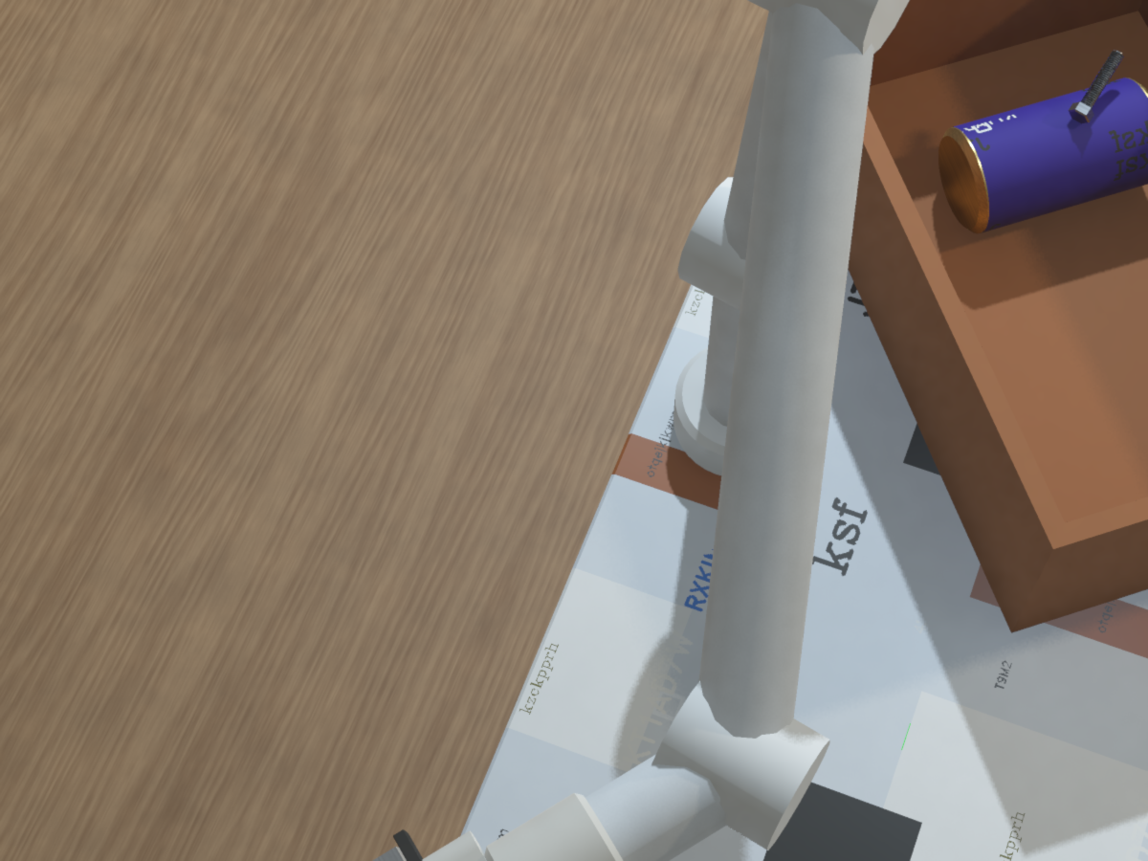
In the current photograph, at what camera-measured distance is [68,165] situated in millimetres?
2195

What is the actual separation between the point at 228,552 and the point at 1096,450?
1.02 m

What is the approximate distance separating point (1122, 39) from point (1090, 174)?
0.15 meters

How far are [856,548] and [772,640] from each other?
0.27m

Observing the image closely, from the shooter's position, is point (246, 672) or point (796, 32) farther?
point (246, 672)

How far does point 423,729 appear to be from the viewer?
75.44 inches

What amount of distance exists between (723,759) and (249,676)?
107.8cm

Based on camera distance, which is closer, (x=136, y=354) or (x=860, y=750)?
(x=860, y=750)

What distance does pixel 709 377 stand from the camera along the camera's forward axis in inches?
45.50

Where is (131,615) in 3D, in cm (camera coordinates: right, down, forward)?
(-41.9, 17.5, 196.9)

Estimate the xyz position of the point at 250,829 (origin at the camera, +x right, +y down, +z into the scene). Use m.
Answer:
(-0.292, 0.360, 1.876)

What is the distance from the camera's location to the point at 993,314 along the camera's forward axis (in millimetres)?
1250

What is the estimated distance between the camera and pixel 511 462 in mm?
2036

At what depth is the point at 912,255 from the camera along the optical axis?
1140mm

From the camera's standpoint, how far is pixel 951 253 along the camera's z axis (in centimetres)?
126.9

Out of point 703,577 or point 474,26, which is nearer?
point 703,577

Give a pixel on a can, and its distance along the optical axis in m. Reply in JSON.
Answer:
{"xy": [1045, 157], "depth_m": 1.226}

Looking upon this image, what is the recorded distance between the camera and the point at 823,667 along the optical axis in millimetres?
1155
